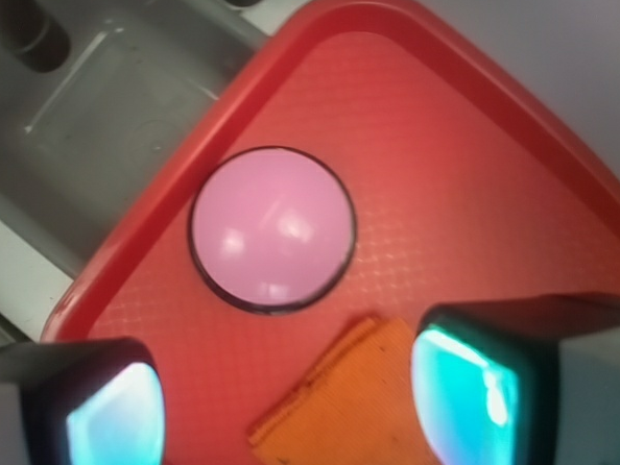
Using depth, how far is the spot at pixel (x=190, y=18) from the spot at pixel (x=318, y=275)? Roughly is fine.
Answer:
approximately 17 centimetres
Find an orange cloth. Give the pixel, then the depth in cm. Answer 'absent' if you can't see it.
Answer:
(x=360, y=419), 17 centimetres
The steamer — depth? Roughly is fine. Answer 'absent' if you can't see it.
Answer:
absent
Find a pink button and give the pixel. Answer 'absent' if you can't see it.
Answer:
(x=272, y=229)
